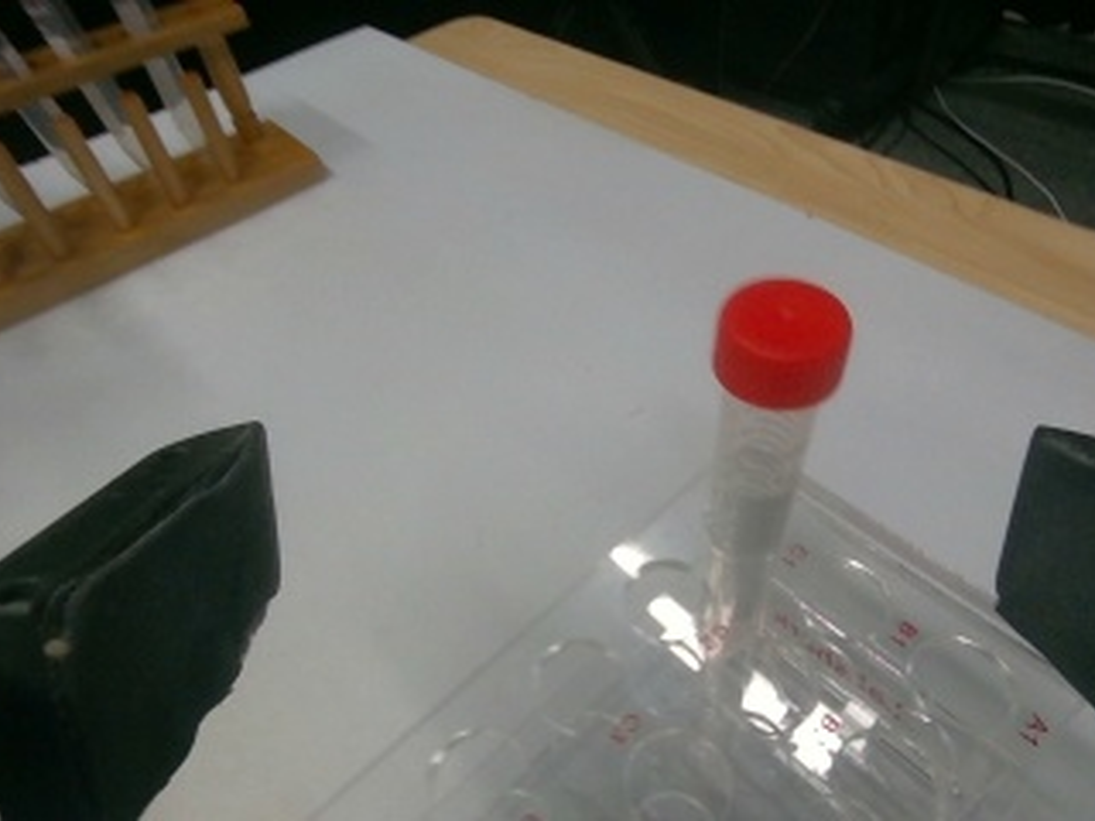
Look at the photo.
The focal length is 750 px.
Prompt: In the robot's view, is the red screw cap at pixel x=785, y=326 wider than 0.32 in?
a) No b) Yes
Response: b) Yes

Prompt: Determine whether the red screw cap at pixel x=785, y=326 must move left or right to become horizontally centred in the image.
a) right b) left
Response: b) left

